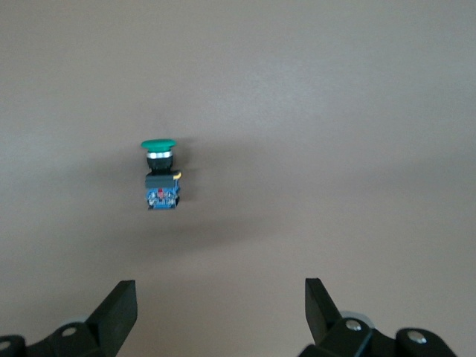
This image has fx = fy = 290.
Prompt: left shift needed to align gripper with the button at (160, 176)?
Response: yes

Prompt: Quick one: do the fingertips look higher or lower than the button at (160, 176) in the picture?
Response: lower

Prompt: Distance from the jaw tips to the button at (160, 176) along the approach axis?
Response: around 7 in

